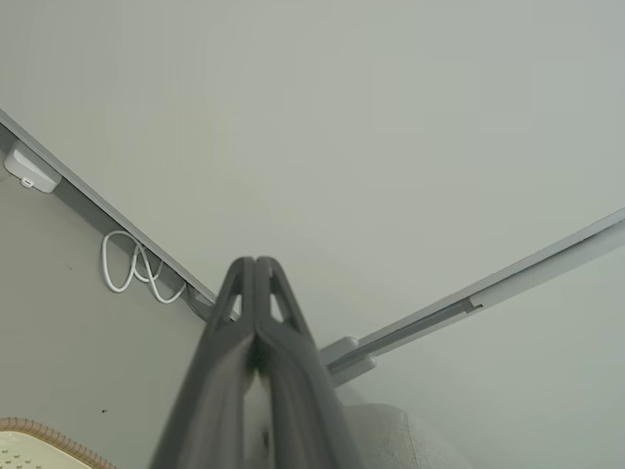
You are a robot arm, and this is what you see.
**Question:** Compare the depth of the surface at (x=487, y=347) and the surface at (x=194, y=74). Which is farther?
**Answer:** surface at (x=487, y=347)

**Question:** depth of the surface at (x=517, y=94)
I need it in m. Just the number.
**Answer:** 0.66

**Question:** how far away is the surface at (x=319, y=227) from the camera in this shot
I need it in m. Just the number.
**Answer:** 0.77

